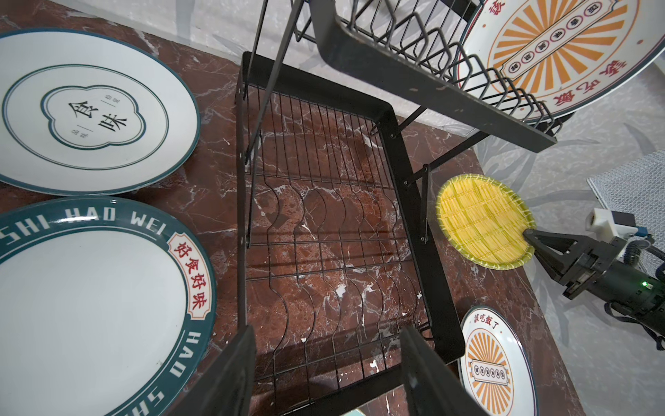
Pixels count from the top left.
Question: Are the gripper and the black dish rack located at <319, 145> aligned to within 2in? Reply YES or NO.
Answer: YES

Question: What's the fingertip-to-target distance if the target is the lettered-rim plate located at <109, 214>? Tell me briefly.
Answer: Estimated at 10.1in.

Question: How far past the fingertips, in the pointing direction, is the yellow striped plate located at <483, 215>? Tell me briefly.
Answer: 12.6in along the approach axis.

Question: if the hand moves 30in straight ahead, does it still fall short of the black dish rack located at <319, 145>
Reply YES or NO.
Answer: NO

Question: how much left or right till im lined up with the yellow striped plate located at <483, 215>
Tell me briefly.
Answer: For the yellow striped plate located at <483, 215>: 11.3in right.

